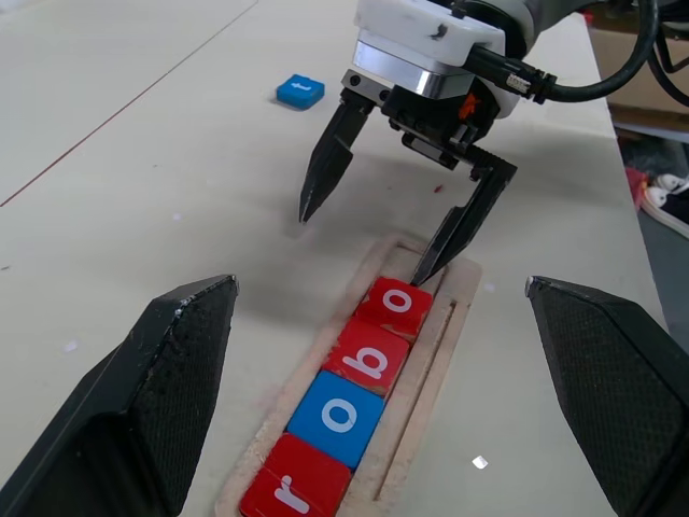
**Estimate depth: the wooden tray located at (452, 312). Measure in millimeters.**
Around 216 mm.

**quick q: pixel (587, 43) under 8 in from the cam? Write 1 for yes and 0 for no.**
0

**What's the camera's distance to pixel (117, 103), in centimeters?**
It's 33.0 cm away.

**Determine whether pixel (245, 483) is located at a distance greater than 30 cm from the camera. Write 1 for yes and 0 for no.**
0

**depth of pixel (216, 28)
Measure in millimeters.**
437 mm, roughly.

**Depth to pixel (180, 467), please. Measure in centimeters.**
It's 7.0 cm away.

